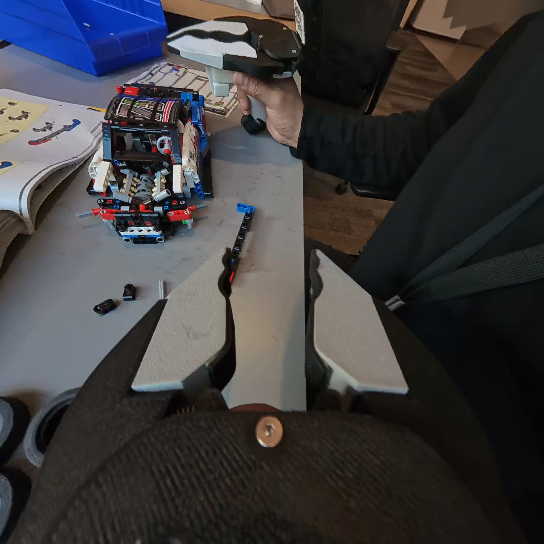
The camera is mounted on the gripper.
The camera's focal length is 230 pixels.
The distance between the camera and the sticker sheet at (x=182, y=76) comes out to 47.7 cm.
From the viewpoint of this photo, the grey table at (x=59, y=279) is 21.3 cm away.
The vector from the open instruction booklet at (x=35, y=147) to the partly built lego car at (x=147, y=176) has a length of 18.1 cm.
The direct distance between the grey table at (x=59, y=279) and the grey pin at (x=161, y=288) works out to 9.3 cm.
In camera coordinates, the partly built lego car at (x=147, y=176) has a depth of 25.3 cm.
